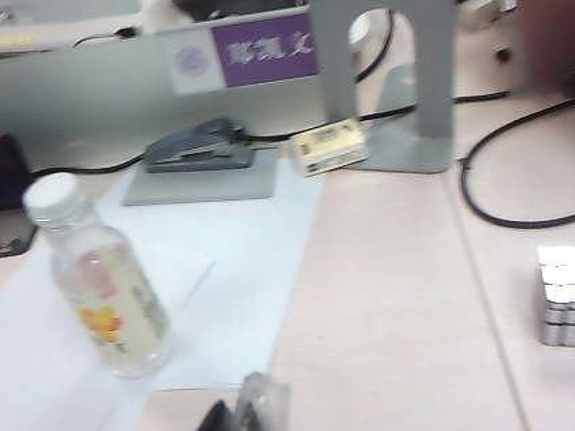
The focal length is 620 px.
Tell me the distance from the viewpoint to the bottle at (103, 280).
approx. 48.6 cm
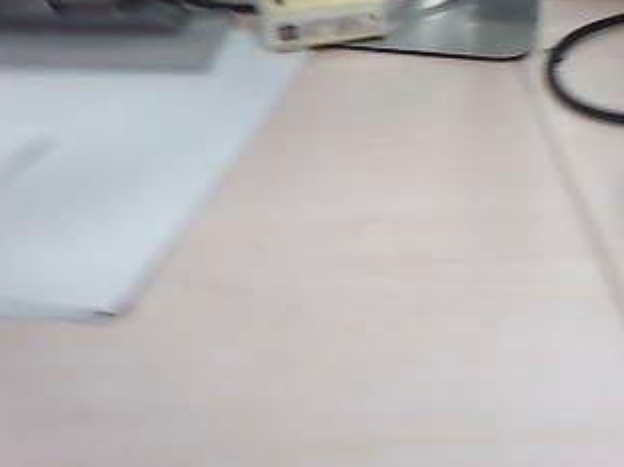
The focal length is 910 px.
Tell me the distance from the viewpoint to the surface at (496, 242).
approx. 39.7 cm
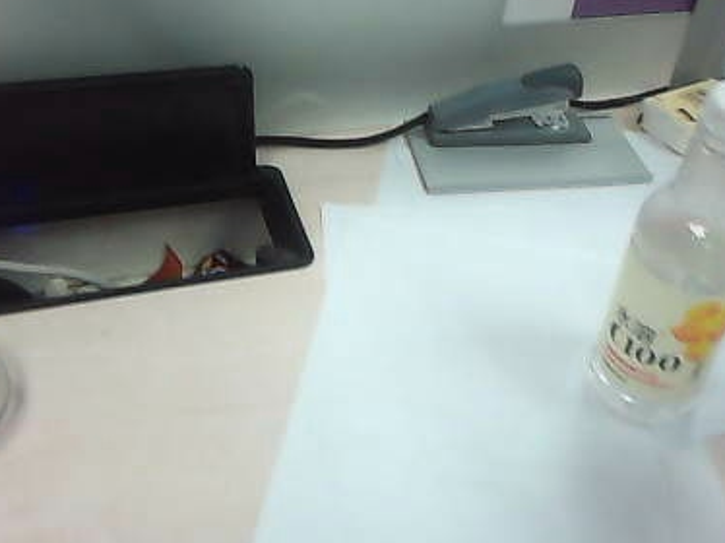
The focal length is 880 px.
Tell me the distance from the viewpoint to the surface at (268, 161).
approx. 67.2 cm
